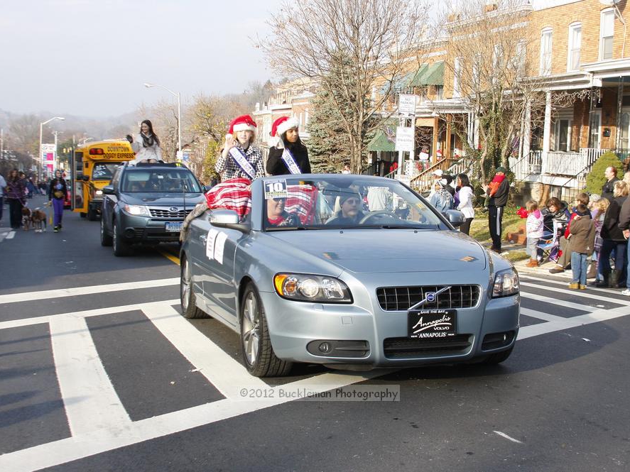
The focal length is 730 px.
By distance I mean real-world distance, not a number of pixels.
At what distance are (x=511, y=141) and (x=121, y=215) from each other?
1773cm

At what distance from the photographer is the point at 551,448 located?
4.35 meters

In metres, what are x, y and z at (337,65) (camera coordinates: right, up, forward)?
(0.77, 5.75, 24.68)

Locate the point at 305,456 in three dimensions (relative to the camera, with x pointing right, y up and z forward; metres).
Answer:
(-0.05, -1.28, 4.23)

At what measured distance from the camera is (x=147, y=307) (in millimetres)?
9042

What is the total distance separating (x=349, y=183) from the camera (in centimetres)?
687

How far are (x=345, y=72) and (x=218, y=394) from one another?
2067 cm

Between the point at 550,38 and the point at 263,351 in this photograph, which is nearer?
the point at 263,351

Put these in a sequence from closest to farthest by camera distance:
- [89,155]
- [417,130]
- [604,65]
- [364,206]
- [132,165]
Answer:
[364,206] < [132,165] < [604,65] < [89,155] < [417,130]

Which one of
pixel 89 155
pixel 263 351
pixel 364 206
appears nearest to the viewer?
pixel 263 351

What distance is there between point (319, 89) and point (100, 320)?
18480mm

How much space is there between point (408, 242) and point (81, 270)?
26.8 ft

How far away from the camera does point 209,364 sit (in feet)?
20.8

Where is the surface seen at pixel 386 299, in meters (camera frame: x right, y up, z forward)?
(0.50, -0.44, 5.06)

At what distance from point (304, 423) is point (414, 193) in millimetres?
2986

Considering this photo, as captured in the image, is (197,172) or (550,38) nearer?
(550,38)

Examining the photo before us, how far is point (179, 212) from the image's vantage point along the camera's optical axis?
13897mm

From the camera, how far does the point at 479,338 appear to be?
17.4 feet

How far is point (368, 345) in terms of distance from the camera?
507cm

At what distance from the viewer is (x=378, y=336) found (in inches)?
199

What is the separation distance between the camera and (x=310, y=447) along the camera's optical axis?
4.38 metres

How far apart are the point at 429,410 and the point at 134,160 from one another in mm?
12814

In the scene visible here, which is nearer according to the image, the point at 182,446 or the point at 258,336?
the point at 182,446
